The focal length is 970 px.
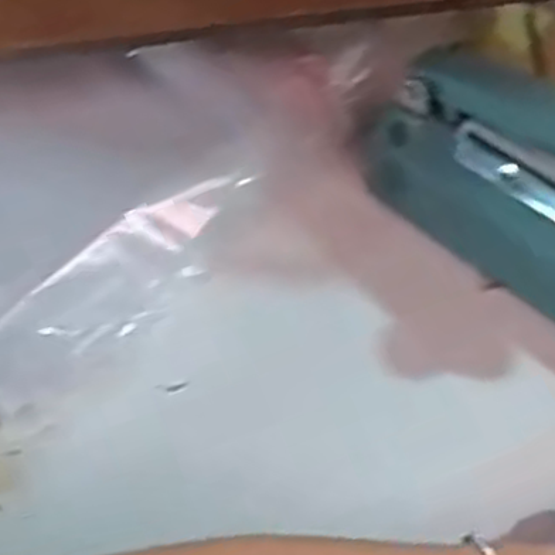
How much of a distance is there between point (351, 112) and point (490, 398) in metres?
0.220

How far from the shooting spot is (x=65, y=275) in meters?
0.573

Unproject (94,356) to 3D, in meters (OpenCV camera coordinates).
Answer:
(-0.110, 0.046, 0.602)

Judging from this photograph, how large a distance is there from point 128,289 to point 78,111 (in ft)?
0.457

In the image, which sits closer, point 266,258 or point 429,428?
point 429,428

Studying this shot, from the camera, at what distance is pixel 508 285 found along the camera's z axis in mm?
625

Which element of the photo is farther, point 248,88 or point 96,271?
point 248,88

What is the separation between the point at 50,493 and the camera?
0.623 m

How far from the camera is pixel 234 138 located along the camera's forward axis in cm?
61.7

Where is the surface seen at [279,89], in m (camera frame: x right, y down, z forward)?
(0.001, -0.123, 0.627)

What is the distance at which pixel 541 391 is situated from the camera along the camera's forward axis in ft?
1.917

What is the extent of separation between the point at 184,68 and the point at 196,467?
255 mm

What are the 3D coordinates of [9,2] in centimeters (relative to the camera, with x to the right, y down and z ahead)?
(-17.1, -17.5, 60.8)

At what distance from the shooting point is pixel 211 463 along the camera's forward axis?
616 mm

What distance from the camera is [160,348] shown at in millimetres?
630

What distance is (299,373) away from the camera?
0.621 meters

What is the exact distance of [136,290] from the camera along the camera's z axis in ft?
1.933

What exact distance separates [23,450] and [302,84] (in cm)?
28.8

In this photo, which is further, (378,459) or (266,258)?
(266,258)

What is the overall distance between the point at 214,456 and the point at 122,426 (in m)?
0.061

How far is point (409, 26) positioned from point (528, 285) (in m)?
0.193
